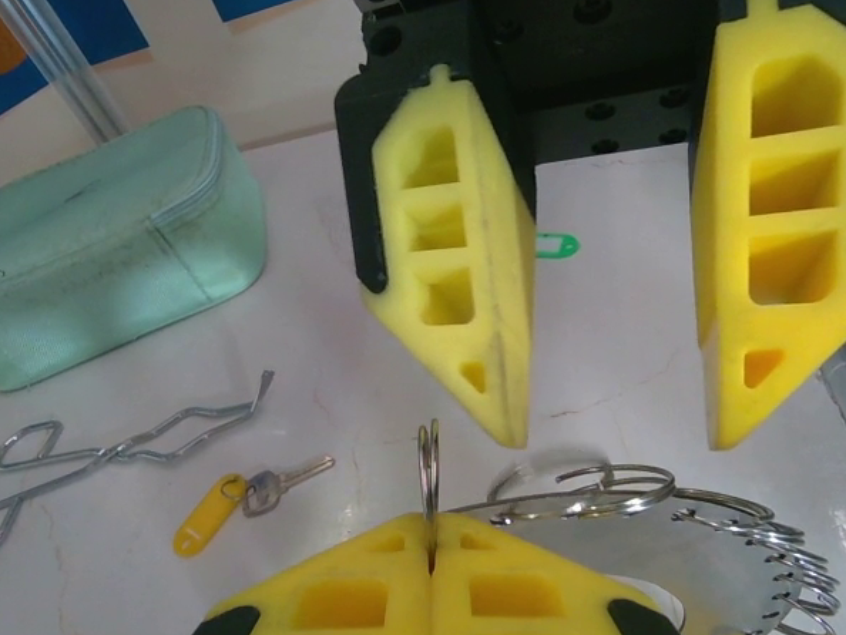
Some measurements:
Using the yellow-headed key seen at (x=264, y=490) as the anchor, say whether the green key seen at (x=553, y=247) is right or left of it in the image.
right

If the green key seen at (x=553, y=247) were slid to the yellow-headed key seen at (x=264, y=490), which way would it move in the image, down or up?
down

